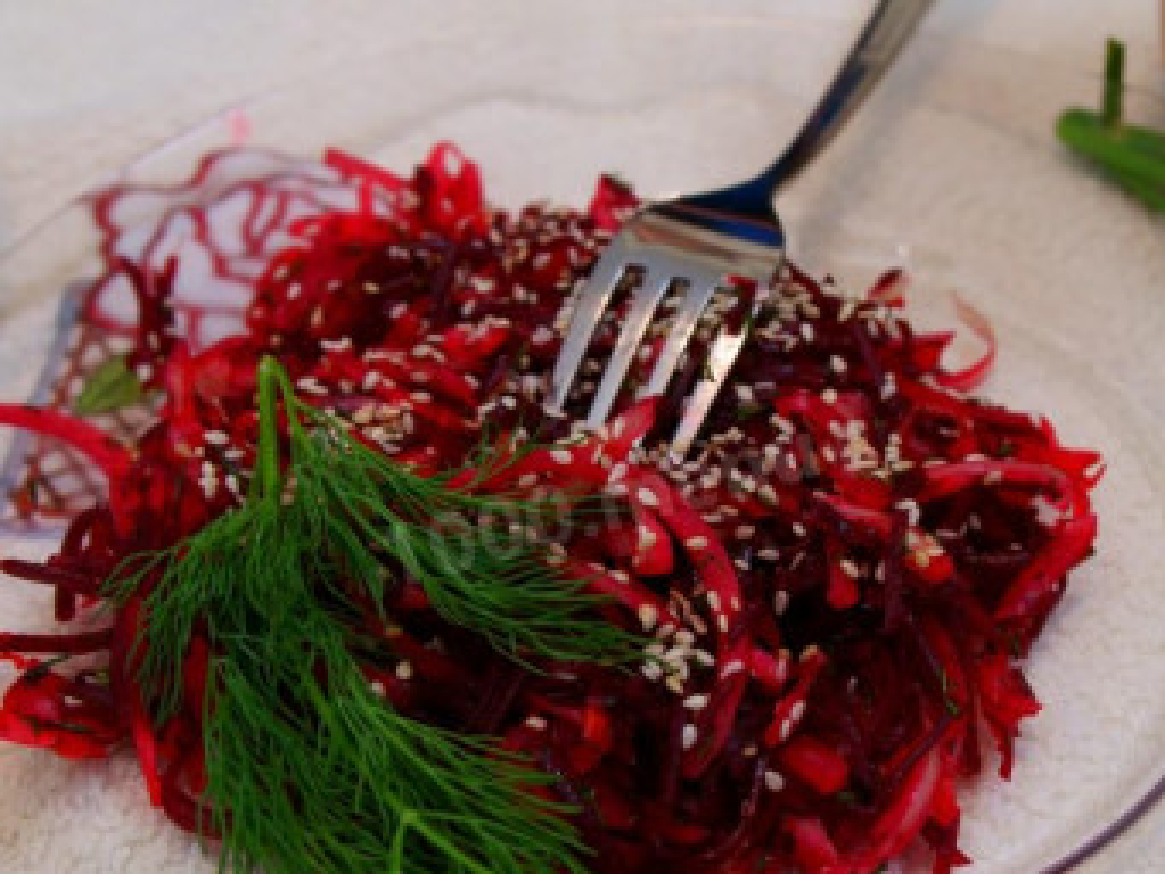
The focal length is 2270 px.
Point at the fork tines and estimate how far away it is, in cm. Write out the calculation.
Location: (637, 326)
Opposite edges: (551, 384), (760, 285)
Apparent size = sqrt((760 - 551)^2 + (384 - 285)^2) = 231 px
Physical size ≈ 2.8 cm
Distance from the camera = focal length * physical size / apparent size = 2270 * 2.8 / 231 = 27.5 cm
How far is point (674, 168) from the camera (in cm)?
32.4
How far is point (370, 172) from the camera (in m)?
0.31
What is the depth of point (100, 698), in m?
0.25
